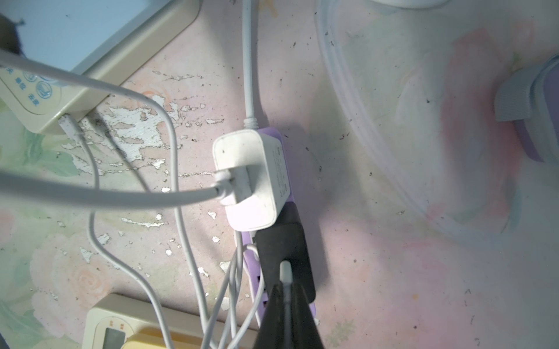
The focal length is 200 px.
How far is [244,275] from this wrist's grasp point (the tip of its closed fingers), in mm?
114

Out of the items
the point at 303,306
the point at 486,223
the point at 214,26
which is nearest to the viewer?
the point at 303,306

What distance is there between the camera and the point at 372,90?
18.0 centimetres

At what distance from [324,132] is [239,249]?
0.13 metres

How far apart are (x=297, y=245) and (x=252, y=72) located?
0.14m

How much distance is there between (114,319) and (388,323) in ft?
0.87

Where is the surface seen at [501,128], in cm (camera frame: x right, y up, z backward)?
(20.7, 4.7, -18.5)

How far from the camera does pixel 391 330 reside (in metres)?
0.20

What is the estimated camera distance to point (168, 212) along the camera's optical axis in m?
0.19

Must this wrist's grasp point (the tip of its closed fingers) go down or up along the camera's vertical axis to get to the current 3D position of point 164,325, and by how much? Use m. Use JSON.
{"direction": "down", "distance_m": 0.070}

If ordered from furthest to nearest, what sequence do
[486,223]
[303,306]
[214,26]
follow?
[486,223]
[214,26]
[303,306]

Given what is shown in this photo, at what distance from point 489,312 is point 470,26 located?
26.4 centimetres

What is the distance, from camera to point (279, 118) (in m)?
0.18

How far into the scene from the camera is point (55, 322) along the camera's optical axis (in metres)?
0.20

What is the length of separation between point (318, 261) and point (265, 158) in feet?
0.43

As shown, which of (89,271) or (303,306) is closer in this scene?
(303,306)

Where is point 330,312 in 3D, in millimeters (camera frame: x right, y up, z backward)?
(49, -126, -202)

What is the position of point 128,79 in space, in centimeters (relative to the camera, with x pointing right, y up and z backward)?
(-13.8, 8.5, -17.6)

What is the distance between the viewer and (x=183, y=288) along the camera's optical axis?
0.647ft

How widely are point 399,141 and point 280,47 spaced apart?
136mm

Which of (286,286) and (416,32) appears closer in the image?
(286,286)

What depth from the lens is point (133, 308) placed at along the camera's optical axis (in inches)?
7.35

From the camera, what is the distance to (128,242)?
19.2cm

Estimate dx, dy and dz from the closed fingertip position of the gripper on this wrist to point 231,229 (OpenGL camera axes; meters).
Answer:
(-0.050, 0.006, -0.097)

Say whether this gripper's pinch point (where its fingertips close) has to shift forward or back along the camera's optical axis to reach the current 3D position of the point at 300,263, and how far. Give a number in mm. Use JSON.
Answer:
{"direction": "forward", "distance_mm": 39}

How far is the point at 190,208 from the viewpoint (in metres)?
0.19
